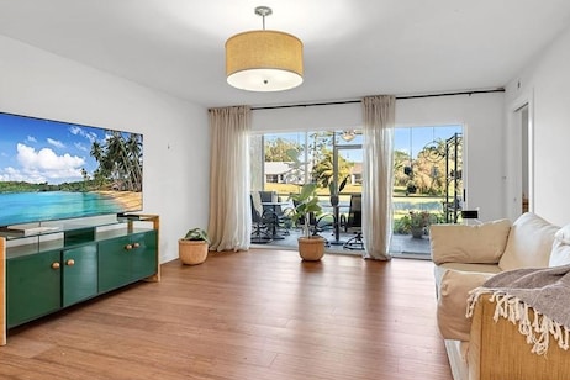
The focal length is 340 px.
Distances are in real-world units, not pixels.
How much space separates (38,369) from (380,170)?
4198mm

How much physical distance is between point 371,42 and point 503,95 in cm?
264

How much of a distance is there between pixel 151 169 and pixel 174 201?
68 centimetres

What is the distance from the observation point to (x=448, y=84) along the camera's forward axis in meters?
4.32

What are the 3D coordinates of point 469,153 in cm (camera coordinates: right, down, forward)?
(258, -51, 467)

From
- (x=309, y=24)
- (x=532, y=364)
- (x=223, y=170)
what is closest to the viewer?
(x=532, y=364)

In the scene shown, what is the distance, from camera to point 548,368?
3.66ft

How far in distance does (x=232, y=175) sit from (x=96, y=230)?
91.4 inches

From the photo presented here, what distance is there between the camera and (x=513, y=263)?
8.30 feet

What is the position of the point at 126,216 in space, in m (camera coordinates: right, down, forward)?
(-1.80, 0.30, 3.96)

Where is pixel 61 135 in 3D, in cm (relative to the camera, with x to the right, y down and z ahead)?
(-205, -51, 320)

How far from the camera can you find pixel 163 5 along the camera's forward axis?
2.38m

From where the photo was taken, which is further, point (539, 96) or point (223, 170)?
point (223, 170)

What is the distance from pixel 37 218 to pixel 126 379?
174 cm

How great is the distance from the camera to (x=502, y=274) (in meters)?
1.31

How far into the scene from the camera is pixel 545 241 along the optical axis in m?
2.19

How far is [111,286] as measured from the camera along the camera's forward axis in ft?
11.3

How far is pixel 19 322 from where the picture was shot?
2.62 meters

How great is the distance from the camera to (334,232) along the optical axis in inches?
231

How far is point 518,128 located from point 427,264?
212 cm

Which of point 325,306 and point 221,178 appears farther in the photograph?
point 221,178

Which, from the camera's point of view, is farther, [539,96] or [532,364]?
[539,96]

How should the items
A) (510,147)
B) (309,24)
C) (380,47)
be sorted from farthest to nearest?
(510,147), (380,47), (309,24)
